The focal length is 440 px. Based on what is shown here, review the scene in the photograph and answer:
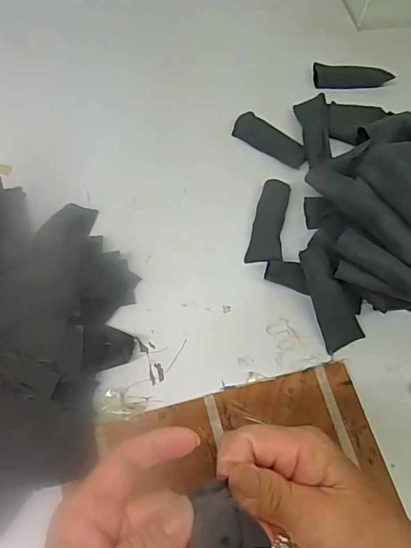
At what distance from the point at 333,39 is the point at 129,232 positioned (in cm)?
44.7

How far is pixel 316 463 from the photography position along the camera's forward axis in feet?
0.719

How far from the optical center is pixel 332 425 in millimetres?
395

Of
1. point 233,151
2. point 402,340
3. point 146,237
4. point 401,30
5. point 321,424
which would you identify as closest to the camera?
point 321,424

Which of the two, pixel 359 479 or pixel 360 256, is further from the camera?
pixel 360 256

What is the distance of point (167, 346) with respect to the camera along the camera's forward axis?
436mm

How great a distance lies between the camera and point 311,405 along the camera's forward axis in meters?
0.401

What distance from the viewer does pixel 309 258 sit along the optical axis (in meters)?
0.427

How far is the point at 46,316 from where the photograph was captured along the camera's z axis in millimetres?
417

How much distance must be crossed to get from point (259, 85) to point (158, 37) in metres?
0.174

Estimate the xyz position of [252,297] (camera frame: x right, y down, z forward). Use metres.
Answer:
(0.049, 0.025, 0.461)

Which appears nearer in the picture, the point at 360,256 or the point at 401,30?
the point at 360,256

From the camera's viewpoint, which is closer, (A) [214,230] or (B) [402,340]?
(B) [402,340]

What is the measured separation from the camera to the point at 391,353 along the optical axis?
1.425 ft

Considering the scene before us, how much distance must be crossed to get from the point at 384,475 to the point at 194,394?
0.180 m

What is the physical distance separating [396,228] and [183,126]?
1.036 feet

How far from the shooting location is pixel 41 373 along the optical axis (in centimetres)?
39.3

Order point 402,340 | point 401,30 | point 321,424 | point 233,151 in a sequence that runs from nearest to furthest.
1. point 321,424
2. point 402,340
3. point 233,151
4. point 401,30

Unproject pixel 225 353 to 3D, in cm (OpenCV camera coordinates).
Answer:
(2.0, 7.9, 43.5)

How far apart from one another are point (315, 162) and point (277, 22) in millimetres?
293

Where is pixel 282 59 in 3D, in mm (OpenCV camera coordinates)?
(114, -317, 643)

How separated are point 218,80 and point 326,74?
150 mm

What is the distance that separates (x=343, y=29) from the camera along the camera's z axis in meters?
0.673
